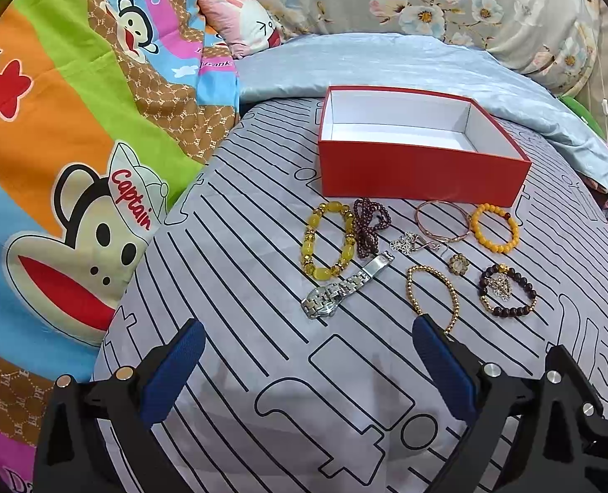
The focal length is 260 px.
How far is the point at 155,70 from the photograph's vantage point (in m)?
0.349

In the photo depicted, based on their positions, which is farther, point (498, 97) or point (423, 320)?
point (498, 97)

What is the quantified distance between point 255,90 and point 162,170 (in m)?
0.279

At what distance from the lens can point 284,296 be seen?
0.653 feet

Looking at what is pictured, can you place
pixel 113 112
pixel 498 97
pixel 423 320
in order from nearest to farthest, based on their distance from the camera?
pixel 423 320, pixel 113 112, pixel 498 97

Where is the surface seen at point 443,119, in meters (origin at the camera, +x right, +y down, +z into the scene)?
(0.221, -0.203, 0.325)

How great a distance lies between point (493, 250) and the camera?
0.196 m

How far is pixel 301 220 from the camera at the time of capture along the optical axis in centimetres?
24.5

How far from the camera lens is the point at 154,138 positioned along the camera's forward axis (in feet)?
0.996

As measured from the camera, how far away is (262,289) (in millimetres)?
204

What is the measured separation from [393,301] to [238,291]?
0.409 ft

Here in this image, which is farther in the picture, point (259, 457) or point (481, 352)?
point (481, 352)

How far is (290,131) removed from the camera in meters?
0.364

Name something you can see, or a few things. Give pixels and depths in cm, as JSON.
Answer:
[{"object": "bed", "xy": [232, 231], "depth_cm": 24.5}]

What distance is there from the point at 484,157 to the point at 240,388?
0.286m

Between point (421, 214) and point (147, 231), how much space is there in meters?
0.309

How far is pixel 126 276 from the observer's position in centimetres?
22.6

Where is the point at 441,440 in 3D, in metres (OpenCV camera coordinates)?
(0.089, 0.127, 0.112)
